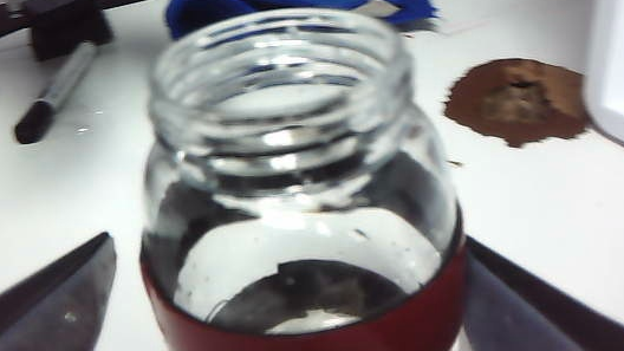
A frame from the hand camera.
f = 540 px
Tell me whether the bottle seen at <288, 291> is left or right of the end effector. -> Right
How far is it from the fingertips to the marker seen at <36, 122>? Round it. -> 0.29 m
Need depth of the bottle seen at <288, 291> from the camera. Round it. -> 0.08 m
